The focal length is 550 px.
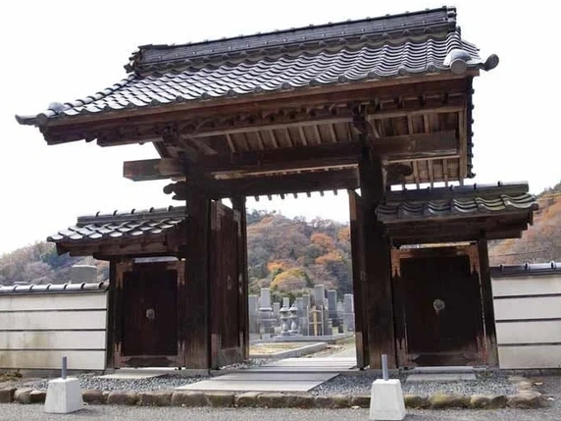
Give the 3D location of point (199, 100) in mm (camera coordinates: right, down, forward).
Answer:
(-864, -1174, 5887)

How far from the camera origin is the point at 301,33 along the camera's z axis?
8.17 metres

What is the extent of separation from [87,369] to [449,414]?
560 cm

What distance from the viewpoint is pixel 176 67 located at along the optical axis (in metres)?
8.33

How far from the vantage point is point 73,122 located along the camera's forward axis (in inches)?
249

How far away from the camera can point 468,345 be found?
6.35m

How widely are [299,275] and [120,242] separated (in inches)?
1262

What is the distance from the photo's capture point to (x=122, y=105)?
6267 mm

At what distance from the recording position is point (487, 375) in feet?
19.9

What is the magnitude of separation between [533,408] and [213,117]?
14.0 ft

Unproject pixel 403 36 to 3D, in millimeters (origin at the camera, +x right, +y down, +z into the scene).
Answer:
(1680, -2370, 7510)

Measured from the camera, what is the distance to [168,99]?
615 cm

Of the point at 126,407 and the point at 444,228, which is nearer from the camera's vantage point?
the point at 126,407

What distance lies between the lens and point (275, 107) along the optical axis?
234 inches

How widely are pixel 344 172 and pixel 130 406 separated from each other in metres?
3.79

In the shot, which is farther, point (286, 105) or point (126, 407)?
point (286, 105)

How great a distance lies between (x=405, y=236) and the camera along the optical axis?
6.52 meters

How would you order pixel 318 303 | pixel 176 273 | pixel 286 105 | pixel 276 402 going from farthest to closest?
pixel 318 303 > pixel 176 273 > pixel 286 105 > pixel 276 402

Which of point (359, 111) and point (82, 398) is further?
point (359, 111)

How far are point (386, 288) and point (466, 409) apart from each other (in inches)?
89.1

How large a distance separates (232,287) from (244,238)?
2.66 ft

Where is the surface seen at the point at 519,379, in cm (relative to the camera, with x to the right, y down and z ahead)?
(244, 172, 562)

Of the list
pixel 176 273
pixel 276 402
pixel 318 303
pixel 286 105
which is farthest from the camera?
pixel 318 303
